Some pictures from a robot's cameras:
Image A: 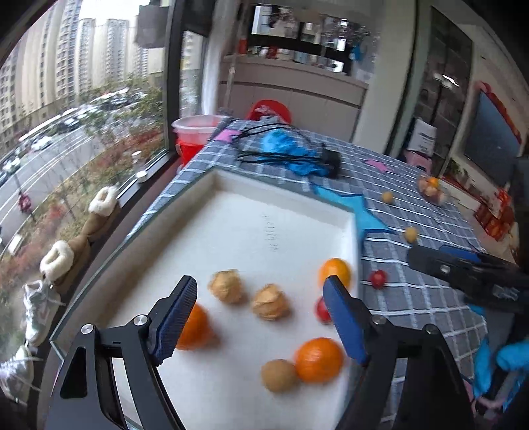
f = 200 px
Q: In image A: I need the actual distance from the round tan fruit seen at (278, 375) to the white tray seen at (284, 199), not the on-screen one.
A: 21.3 cm.
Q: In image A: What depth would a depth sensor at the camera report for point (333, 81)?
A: 118.6 cm.
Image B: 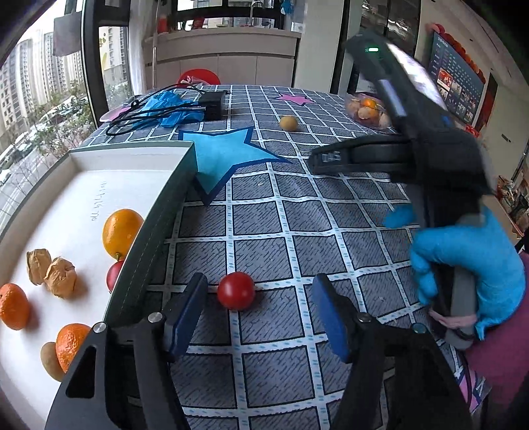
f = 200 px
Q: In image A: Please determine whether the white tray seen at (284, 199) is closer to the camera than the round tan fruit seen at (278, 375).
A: No.
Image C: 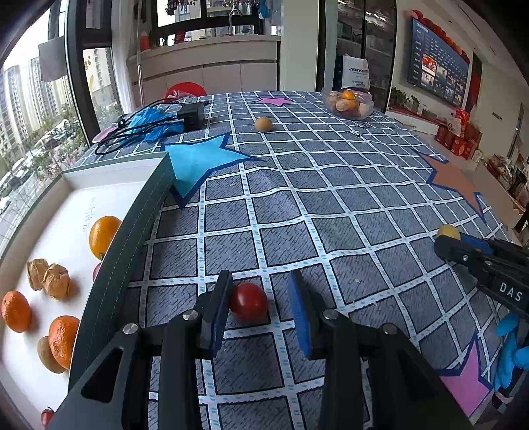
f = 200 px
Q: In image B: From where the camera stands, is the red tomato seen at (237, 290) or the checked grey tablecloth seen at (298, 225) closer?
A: The red tomato.
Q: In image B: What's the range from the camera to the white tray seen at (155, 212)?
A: 12.0 cm.
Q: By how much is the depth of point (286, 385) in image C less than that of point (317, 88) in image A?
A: 116.5 cm.
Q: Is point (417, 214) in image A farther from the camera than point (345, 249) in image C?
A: Yes.
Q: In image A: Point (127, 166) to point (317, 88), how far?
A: 140.9 cm.
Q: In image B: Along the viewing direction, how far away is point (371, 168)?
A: 9.4 cm.
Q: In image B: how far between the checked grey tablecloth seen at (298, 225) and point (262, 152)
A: 11.2 cm.
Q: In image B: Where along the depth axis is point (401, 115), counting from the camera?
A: 7.5 cm.
